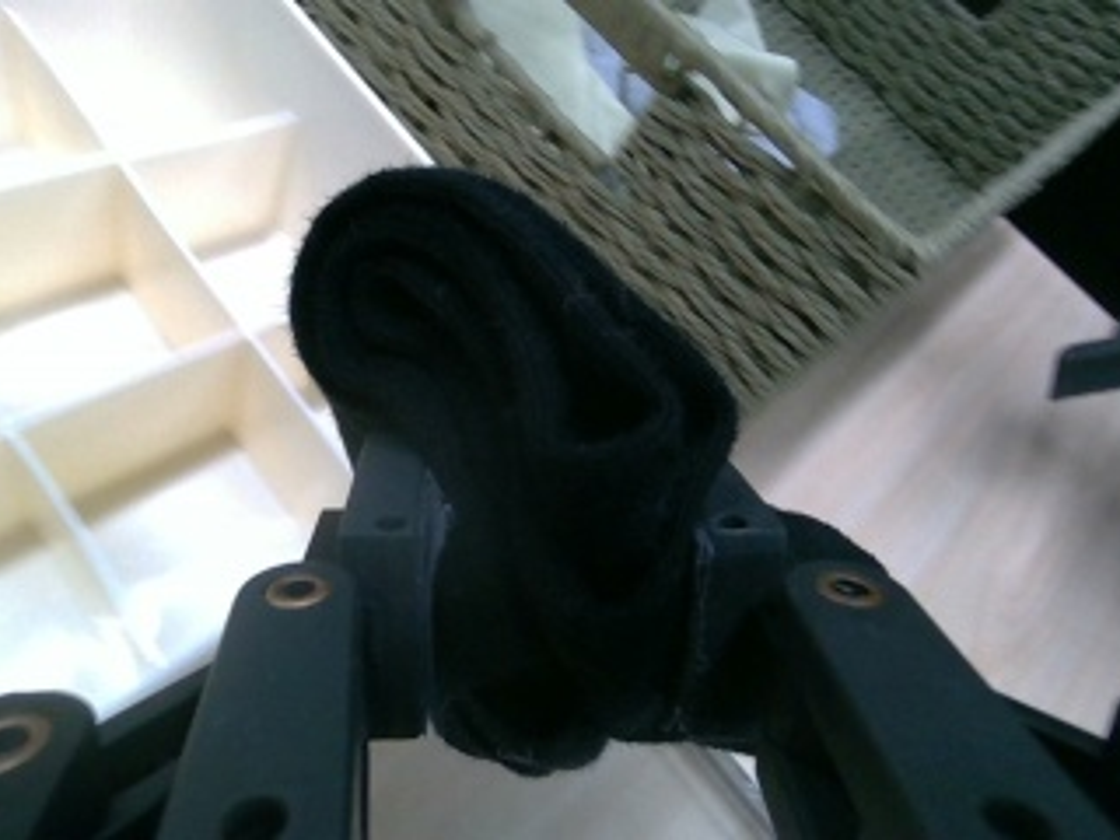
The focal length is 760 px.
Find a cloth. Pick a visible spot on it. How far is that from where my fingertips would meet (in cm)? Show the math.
Where the fingertips would meet: pixel (524, 470), depth ≈ 11.4 cm
Cloth: pixel (488, 351), depth ≈ 7.7 cm
Forward = object depth − fingertip depth = 7.7 − 11.4 = -3.7 cm
Right of the fingertips ≈ -0.7 cm
Down from the fingertips ≈ -1.4 cm
Straight-line distance = √(forward² + right² + down²) = √((-3.7)² + (-0.7)² + (-1.4)²) = 4.0 cm
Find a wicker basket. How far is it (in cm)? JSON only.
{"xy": [764, 243], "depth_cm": 21.2}
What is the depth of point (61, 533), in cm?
16.8
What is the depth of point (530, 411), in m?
0.073
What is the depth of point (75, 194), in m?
0.201
